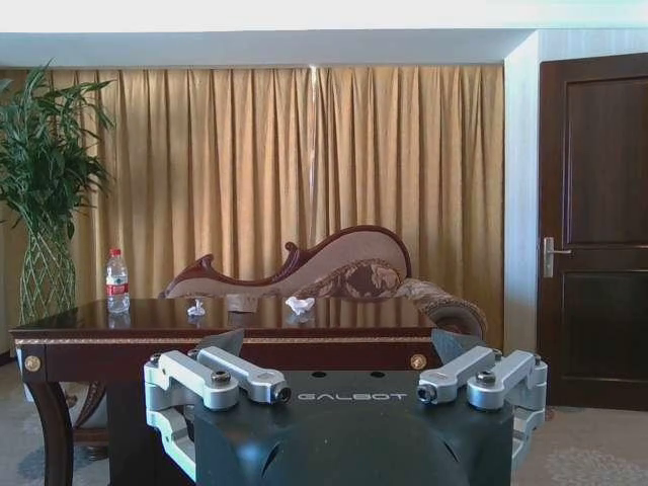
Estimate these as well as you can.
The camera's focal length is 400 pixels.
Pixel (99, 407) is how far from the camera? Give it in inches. roughly 72.8 inches
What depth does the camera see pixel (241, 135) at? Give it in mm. roughly 3212 millimeters
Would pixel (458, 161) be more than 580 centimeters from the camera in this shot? nope
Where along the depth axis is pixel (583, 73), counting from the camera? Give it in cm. roughly 226.8 centimeters
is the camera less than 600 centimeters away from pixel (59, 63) yep
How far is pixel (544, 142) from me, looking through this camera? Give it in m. roughly 2.320 meters
